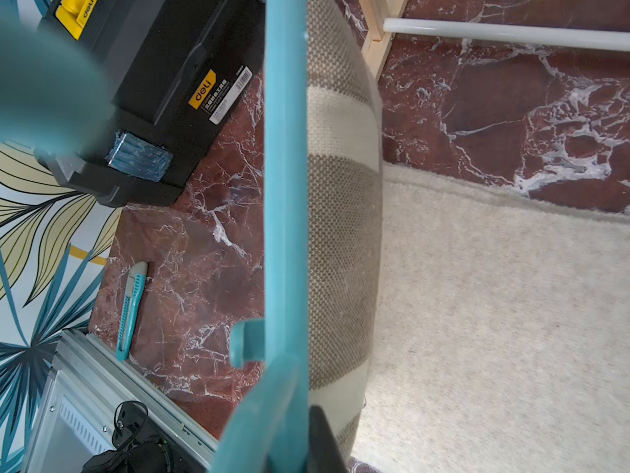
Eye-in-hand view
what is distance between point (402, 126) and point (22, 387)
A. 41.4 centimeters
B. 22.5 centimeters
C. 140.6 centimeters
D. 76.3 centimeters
D
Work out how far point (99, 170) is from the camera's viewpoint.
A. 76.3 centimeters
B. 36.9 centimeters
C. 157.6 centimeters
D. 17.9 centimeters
B
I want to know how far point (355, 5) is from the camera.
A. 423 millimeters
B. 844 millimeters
A
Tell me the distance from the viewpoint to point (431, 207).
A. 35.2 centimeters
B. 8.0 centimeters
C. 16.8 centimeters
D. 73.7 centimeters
A
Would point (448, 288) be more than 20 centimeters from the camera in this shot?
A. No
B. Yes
B
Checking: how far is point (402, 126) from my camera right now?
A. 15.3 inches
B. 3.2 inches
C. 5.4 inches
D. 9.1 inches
A
